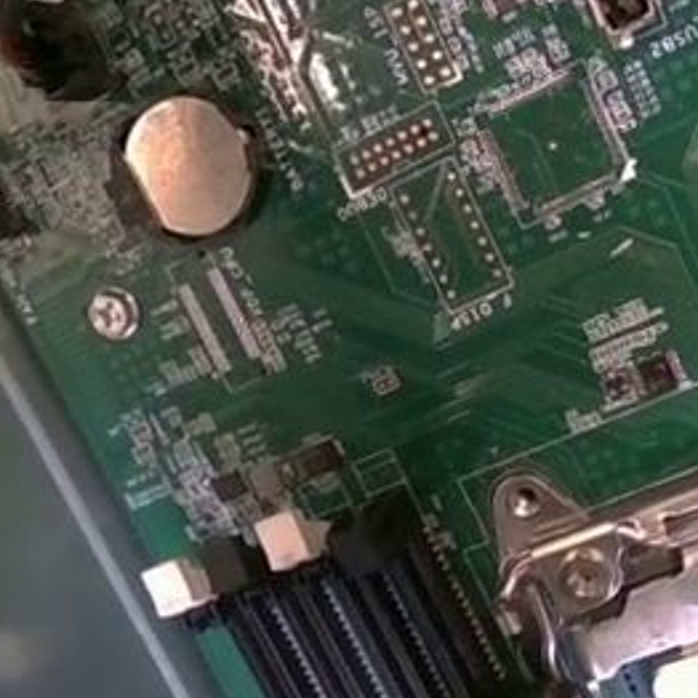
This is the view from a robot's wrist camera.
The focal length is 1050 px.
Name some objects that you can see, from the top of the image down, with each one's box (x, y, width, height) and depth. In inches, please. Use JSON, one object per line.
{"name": "metal screw", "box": [85, 288, 56, 53], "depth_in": 6.5}
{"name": "metal screw", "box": [506, 485, 35, 35], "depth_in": 6.3}
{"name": "metal screw", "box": [562, 549, 51, 53], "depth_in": 6.1}

